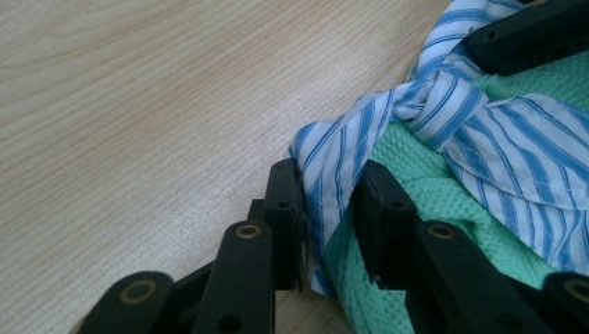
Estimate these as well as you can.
Query: Is the bunched strap @ (332, 173) less than 13 cm out from the lens?
Result: yep
Query: For this image, determine the depth of the point at (81, 213). (in cm)
Result: Roughly 10.3 cm.
Query: What depth does the camera see the point at (17, 137) at, in cm?
Result: 10.5 cm.
